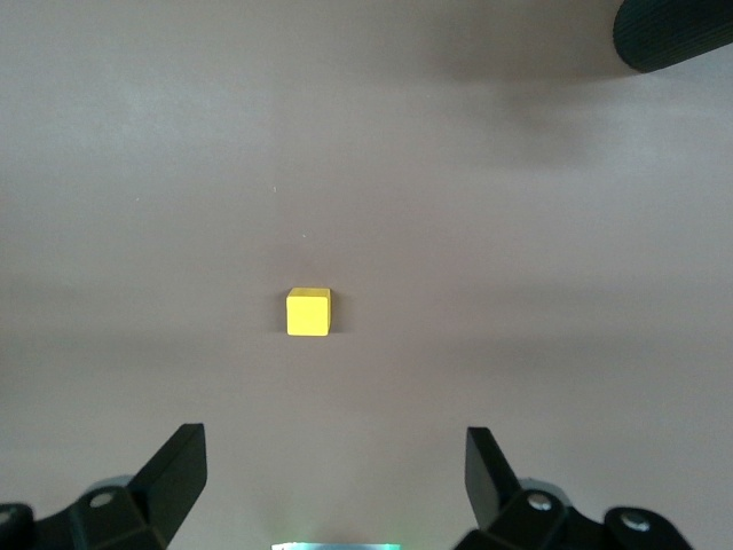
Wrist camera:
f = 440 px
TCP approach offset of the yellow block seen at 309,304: 37 cm.
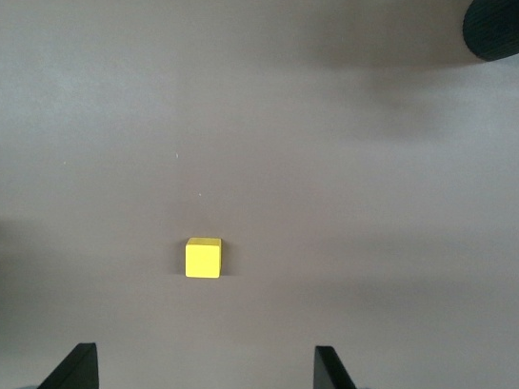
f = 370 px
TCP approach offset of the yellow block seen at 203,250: 37 cm.
